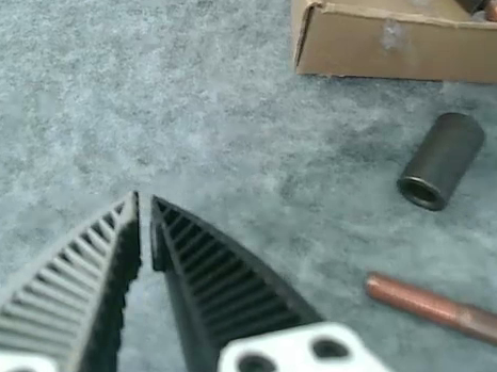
Query: If the camera pans left, does the bolt at column 449, row 312 leave the frame earlier or later than whatever is at the centre right now?
Result: Earlier
Query: Which side of the box at column 385, row 45 would you tap to send it toward the middle of the picture, left or right?
Result: Right
